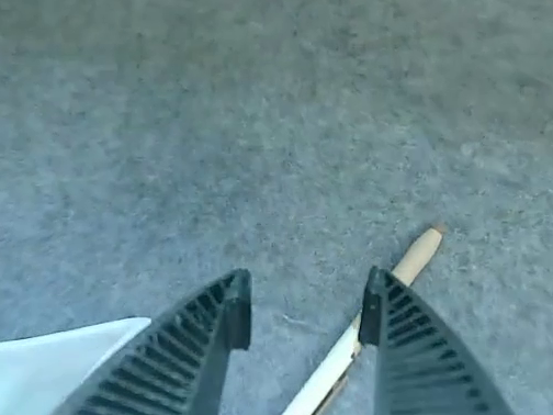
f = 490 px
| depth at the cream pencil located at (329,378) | 233 mm |
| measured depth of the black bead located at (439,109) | not in frame |
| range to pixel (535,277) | 236 mm |
